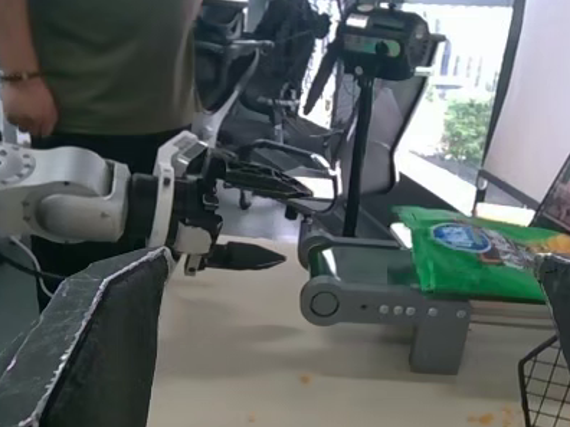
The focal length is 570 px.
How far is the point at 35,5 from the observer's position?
913mm

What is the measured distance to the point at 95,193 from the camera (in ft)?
1.324

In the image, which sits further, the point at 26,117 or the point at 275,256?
the point at 26,117

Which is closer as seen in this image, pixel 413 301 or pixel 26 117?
pixel 413 301

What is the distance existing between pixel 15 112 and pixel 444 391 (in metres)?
0.789

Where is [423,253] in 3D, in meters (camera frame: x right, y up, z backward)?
(0.116, -0.034, -0.469)

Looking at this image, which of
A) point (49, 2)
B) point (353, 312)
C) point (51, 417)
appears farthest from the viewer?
point (49, 2)

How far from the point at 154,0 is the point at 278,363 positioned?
2.311 feet

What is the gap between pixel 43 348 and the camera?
2.65 inches

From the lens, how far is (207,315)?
0.515 m

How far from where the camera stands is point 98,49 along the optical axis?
938 millimetres

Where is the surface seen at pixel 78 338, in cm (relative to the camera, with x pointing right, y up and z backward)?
(-2.4, -1.5, -6.9)

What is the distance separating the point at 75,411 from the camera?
0.065 m

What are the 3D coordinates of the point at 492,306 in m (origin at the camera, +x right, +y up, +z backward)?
(0.168, -0.076, -0.452)

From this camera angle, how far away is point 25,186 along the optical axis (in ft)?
1.260

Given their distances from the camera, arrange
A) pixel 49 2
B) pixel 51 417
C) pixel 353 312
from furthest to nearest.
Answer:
pixel 49 2 → pixel 353 312 → pixel 51 417

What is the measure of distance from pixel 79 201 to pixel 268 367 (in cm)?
18.9

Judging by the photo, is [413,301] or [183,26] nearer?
[413,301]

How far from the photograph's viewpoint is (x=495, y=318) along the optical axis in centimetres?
45.6

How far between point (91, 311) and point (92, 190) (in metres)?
0.346

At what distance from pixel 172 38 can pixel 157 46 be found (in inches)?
1.17

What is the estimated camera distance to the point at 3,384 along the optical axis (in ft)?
0.208

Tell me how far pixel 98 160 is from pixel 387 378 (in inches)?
10.98
